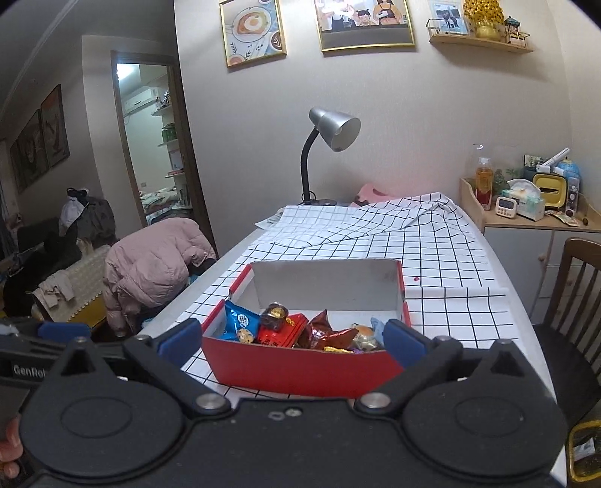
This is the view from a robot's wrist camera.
**Tell me the distance from the camera to pixel column 175, row 111. Roughly is fine.**
249 centimeters.

**Find the depth of pixel column 194, row 104. Roughly is fine.**
122 centimeters.

**Estimate the distance from the camera to pixel column 379, row 188. Roughly is fine.**
113 centimeters.

**Taking 30 centimeters as the threshold, is pixel column 490, row 260 beyond it from the camera? Return a boolean.**
True

**Based on this photo, what's the distance between pixel column 194, row 104 and pixel column 175, row 111? Roughly is fine.**
166 centimeters.

**Where along the depth axis is pixel column 236, row 129, counting from the camera? Roughly is fine.**
121 centimeters.

